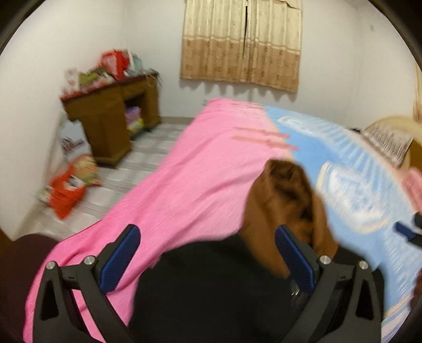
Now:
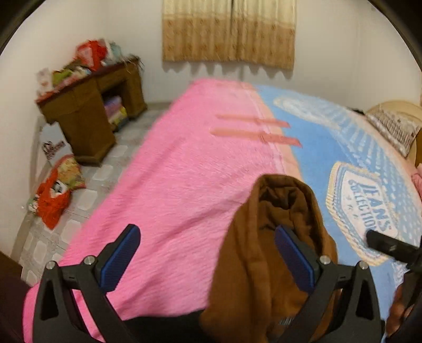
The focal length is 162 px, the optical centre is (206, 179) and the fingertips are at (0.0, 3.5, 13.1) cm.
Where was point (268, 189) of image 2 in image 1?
[275, 167]
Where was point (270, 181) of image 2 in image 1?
[275, 163]
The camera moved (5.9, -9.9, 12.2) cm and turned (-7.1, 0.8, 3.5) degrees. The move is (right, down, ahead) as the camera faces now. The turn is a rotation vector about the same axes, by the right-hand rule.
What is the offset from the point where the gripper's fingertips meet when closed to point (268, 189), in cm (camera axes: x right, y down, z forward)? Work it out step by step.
In image 1: (275, 167)
Lens distortion: small
Corrected for the turn = (275, 167) rotated by (7.1, -0.8, -3.5) degrees = (272, 142)
Shift in y = 142 - 189 = -47 px
Pixels from centre = 142 - 179 = -37 px
Depth = (focal length * move down - pixels from centre * move ahead) / shift = (162 * (-9.9) - (-37) * 12.2) / (-47) = (-1603.8 - (-451.4)) / (-47) = -1152.4 / (-47) = 24.5 cm
Right of the camera ≈ 9.9 cm
Down from the camera ≈ 1.6 cm
Offset = (right, down, depth) - fingertips = (9.9, 1.6, 24.5) - (0.0, 3.5, 13.1) = (9.9, -1.9, 11.4) cm
Between the fingers? no
